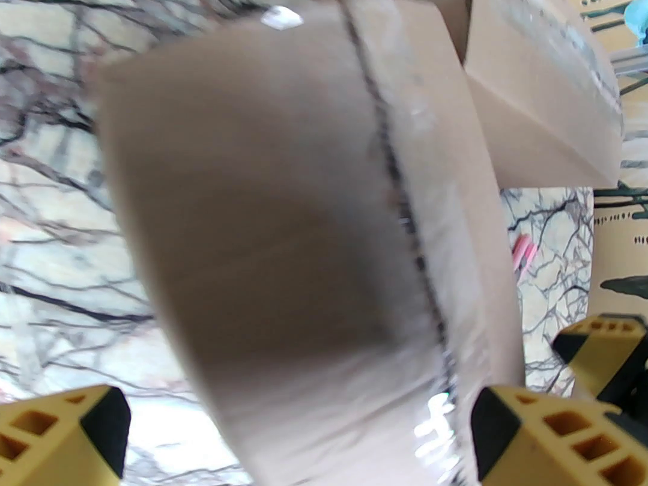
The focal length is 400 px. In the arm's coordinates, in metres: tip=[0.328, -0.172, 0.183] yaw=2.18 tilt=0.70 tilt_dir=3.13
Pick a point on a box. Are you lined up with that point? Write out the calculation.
Box: pixel (544, 86)
Where the gripper would land, going straight down: (272, 394)
Gap right in the picture ≈ 0.158 m
Gap up in the picture ≈ 0.122 m
Picture right, in the arm's axes = (cos(yaw), sin(yaw)) = (cos(2.18), sin(2.18)) = (-0.572, 0.820)
Picture up, in the arm's axes = (-sin(yaw), cos(yaw)) = (-0.820, -0.572)
Move = gap right × picture right + gap up × picture up = 0.158 × (-0.572, 0.820) + 0.122 × (-0.820, -0.572) = (-0.190, 0.060) m
Goal = tip + move = (0.328, -0.172) + (-0.190, 0.060) = (0.138, -0.112) m
Length of the move = √((-0.190)² + 0.060²) = 0.199 m
Lined up (within 0.02 m)? 0.199 ≥ 0.02, so no
